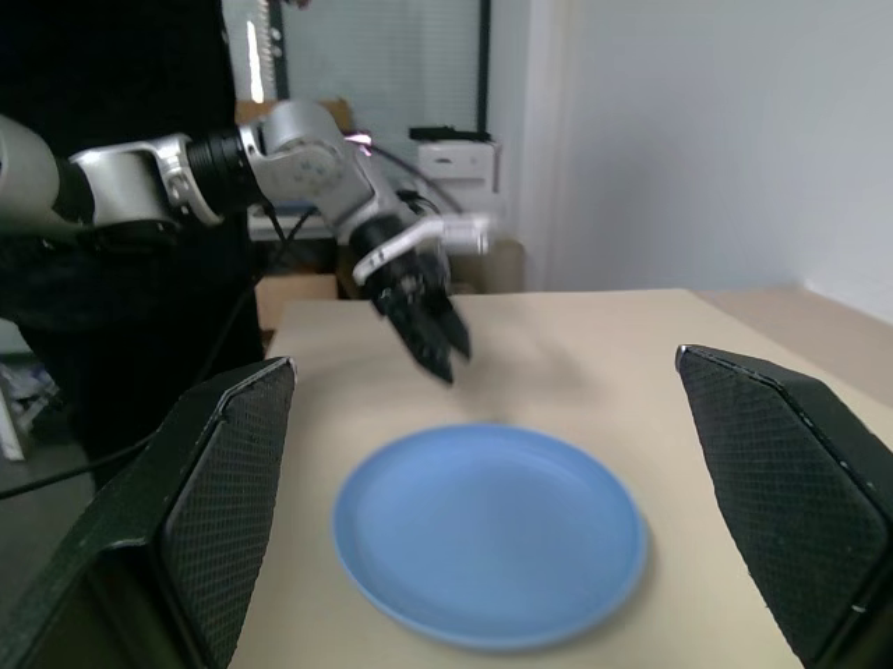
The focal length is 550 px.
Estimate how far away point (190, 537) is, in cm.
6.1
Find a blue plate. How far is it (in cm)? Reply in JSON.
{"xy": [487, 538], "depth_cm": 33.1}
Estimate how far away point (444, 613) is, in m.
0.274
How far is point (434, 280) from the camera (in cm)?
42.4
